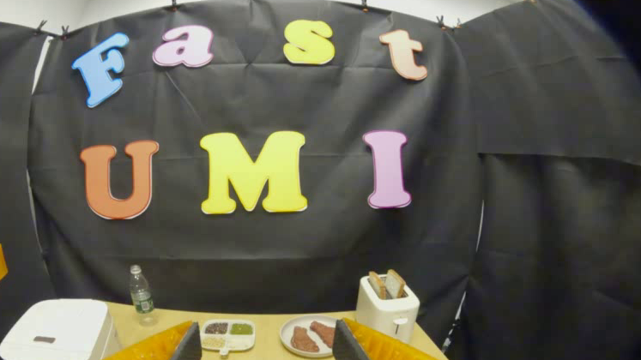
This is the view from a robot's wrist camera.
Operator: Point to a cooker, then give the depth in centimetres. It may not be in the frame, in which case answer "unknown".
Robot: (58, 336), 26 cm
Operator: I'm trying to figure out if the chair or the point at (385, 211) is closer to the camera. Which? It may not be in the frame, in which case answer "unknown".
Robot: unknown
